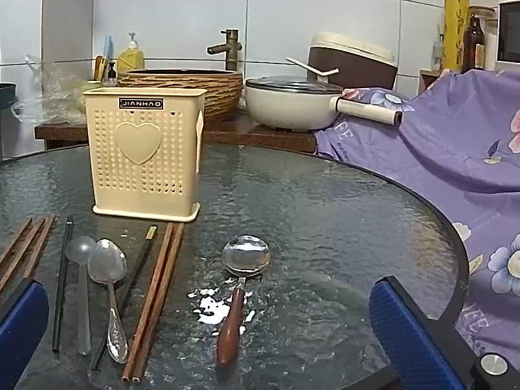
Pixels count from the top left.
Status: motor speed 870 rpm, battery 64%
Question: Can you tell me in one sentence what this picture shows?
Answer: A gripper reaches toward a dark glass table with spoons, chopsticks and a cream utensil holder on it, with a pan, a woven basket and a purple flowered cloth behind.

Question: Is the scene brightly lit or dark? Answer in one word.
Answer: Bright

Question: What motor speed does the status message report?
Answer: The reported motor speed is 870 rpm.

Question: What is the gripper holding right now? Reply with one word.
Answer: Nothing

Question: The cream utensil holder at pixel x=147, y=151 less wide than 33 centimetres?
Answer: yes

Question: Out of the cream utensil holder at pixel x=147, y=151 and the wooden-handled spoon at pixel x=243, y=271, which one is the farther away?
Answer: the cream utensil holder

